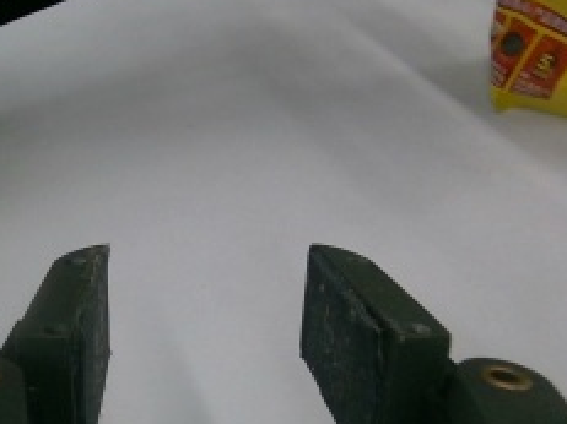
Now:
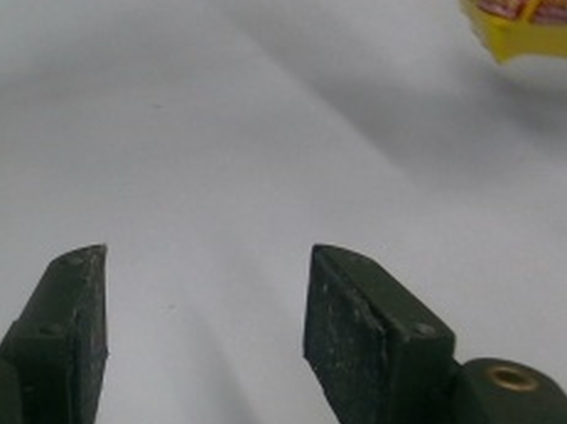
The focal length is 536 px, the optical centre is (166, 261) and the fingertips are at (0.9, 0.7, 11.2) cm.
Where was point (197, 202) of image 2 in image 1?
[214, 207]
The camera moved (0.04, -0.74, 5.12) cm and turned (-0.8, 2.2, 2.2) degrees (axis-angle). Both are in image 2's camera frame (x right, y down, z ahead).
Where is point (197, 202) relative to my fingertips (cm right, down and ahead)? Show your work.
Same point in image 1: (214, 207)
Lens distortion: small
With the camera's turn undone = (214, 207) rotated by (0.8, -2.2, -2.2) degrees = (191, 198)
Parallax in x = 191 - 197 = -6 px, too small to triangulate
Depth: about 20.2 cm
Right of the camera = (x - centre x) * depth / focal length = (197 - 166) * 20.2 / 536 = 1.2 cm
Down from the camera = (y - centre y) * depth / focal length = (202 - 261) * 20.2 / 536 = -2.2 cm
From the fingertips = (right, down, depth) - fingertips = (1.2, -2.2, 20.2) - (0.9, 0.7, 11.2) = (0.3, -2.9, 9.0) cm
Would the fingertips close on that exact spot? no
